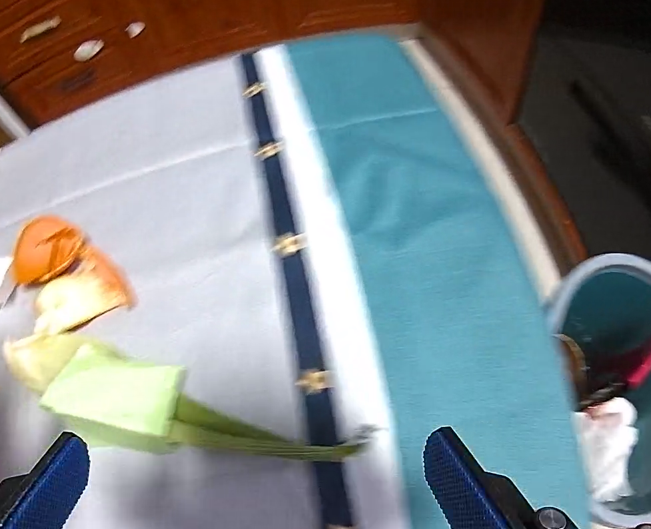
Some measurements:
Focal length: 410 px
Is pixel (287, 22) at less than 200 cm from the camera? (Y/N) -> Y
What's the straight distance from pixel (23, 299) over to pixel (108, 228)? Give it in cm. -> Around 9.5 cm
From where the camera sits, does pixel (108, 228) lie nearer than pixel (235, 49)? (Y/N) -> Y
